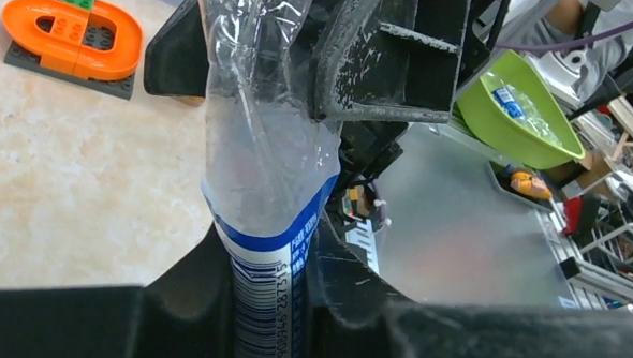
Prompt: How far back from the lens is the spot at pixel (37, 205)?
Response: 0.367m.

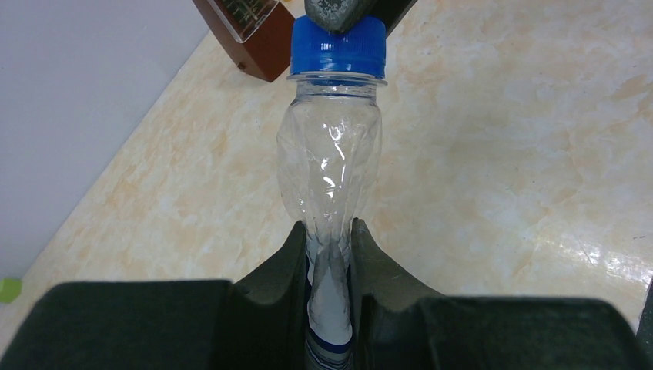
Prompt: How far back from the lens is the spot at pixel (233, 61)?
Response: 0.519m.

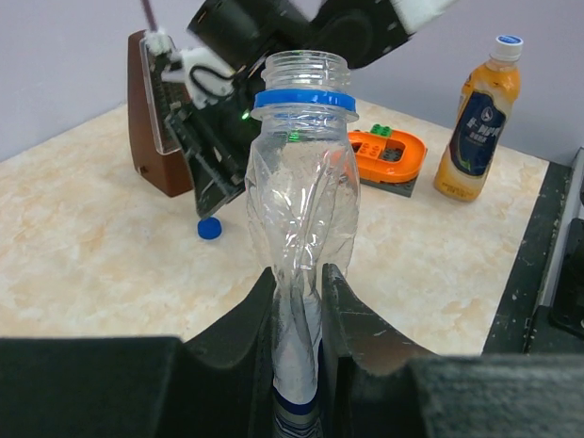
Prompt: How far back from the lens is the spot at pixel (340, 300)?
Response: 0.106m.

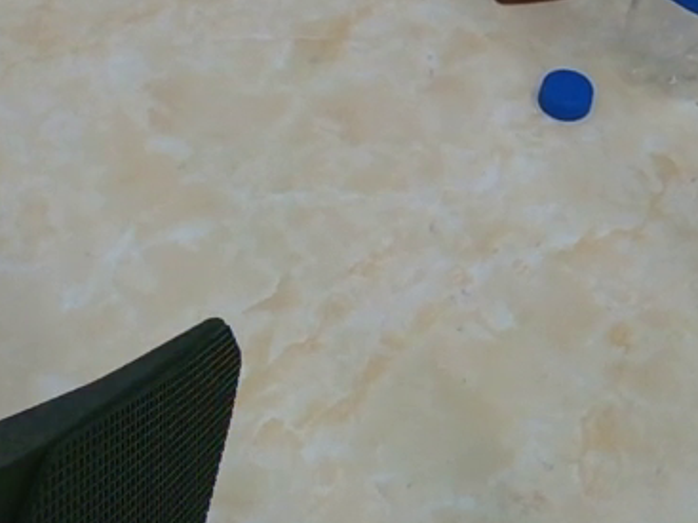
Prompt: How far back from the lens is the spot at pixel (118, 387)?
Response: 0.112m.

